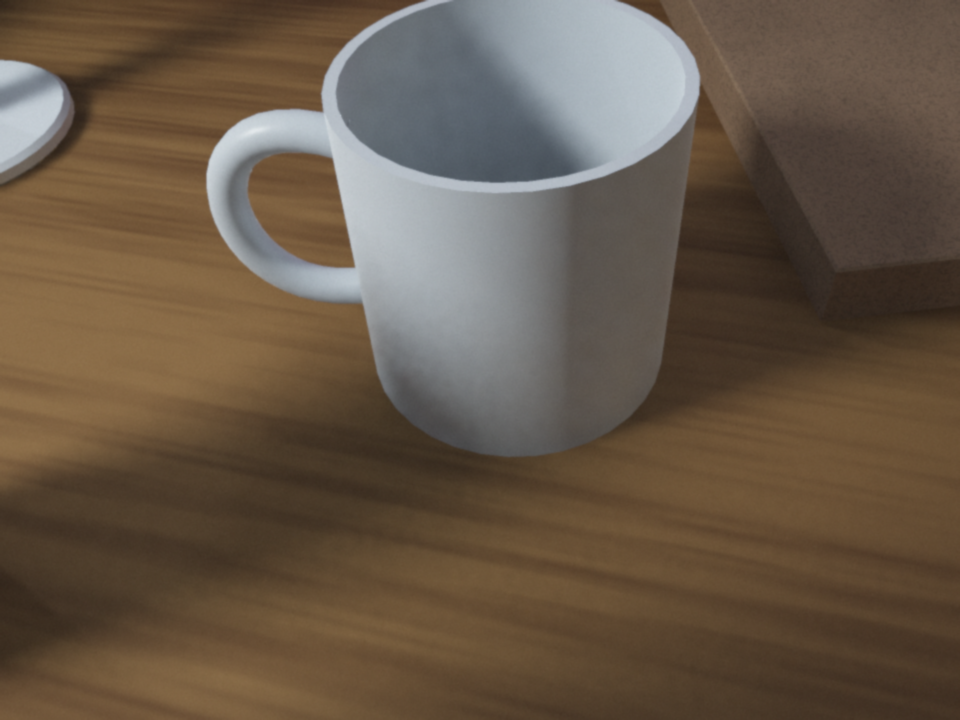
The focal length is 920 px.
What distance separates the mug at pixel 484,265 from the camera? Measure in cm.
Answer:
Roughly 18.9 centimetres
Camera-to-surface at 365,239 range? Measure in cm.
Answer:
Roughly 20.5 centimetres
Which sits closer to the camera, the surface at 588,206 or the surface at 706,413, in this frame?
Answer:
The surface at 588,206
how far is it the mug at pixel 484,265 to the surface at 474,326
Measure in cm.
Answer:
Roughly 1.9 centimetres
